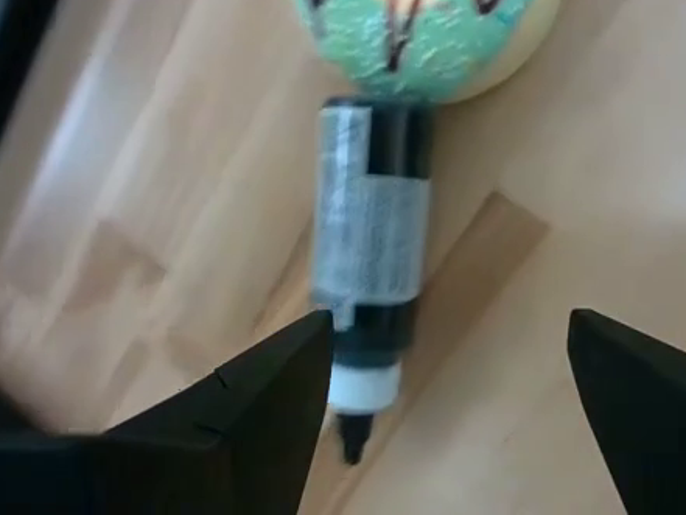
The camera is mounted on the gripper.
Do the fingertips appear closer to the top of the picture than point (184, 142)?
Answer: no
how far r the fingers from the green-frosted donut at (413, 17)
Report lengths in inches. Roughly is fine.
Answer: 3
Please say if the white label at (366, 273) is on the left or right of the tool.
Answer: left
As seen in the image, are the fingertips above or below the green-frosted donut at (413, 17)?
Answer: below
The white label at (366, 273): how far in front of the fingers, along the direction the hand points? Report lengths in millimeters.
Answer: 38
